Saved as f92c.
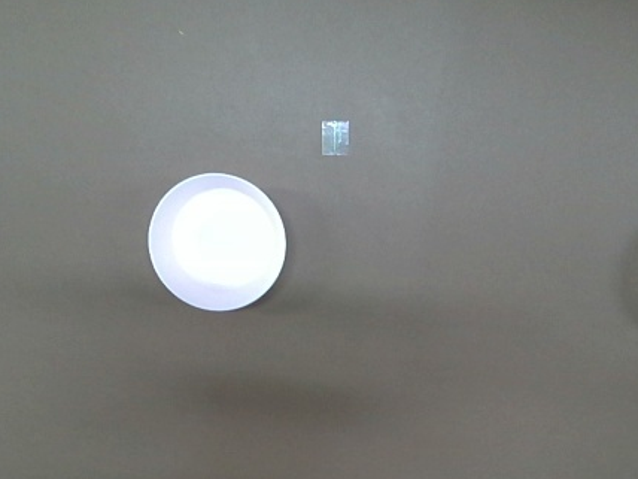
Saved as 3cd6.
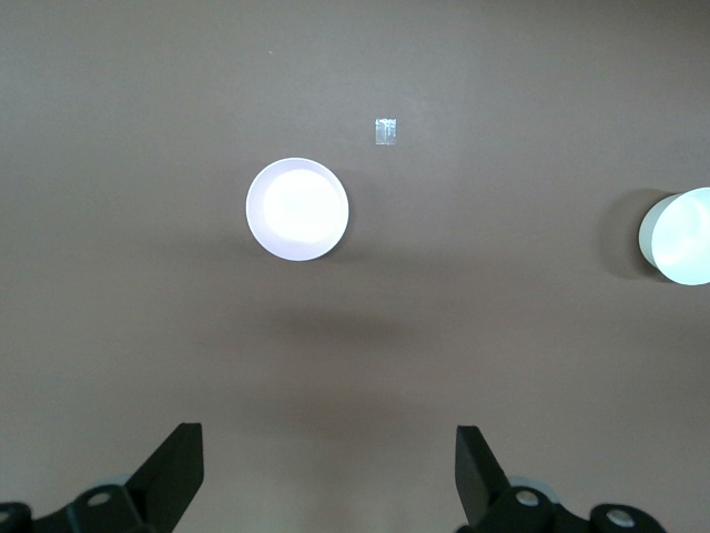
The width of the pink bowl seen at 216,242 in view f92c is 123 millimetres.
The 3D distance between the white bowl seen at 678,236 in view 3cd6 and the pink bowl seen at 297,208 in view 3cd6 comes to 472 millimetres.
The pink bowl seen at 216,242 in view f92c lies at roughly 536 millimetres from the camera.
